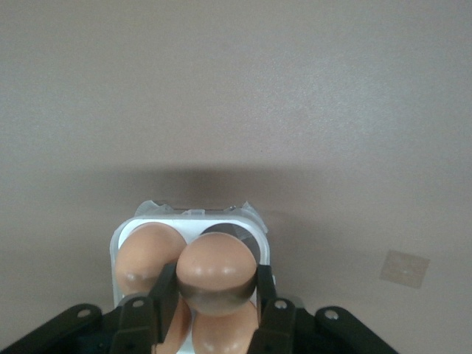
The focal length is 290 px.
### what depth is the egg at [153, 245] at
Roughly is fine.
15 cm.

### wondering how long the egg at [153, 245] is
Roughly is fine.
4 cm.

